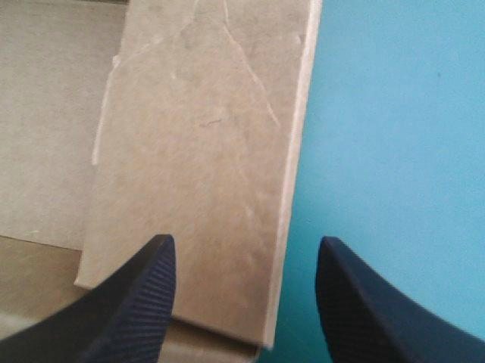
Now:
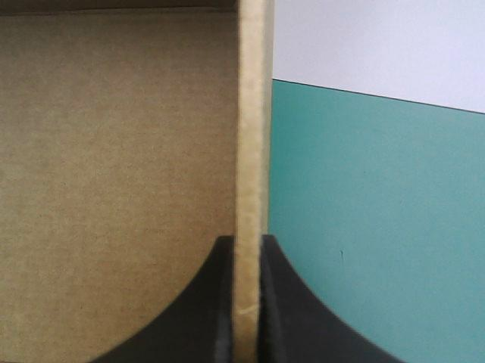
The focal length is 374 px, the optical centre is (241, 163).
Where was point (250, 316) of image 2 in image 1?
moved
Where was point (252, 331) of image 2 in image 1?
moved
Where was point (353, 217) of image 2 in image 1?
[462, 15]
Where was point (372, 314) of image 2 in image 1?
[464, 170]
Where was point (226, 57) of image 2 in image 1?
out of view
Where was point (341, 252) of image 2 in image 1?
[430, 71]
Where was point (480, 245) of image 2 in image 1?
out of view
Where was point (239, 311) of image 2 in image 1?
moved
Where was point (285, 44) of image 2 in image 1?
out of view
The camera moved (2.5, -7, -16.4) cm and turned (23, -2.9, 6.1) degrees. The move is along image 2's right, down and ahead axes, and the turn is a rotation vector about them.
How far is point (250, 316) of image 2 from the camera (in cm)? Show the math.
In image 1: it moved, so can't triangulate
Estimated depth ≈ 8.3 cm
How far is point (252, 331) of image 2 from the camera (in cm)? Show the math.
In image 1: it moved, so can't triangulate
Estimated depth ≈ 8.3 cm
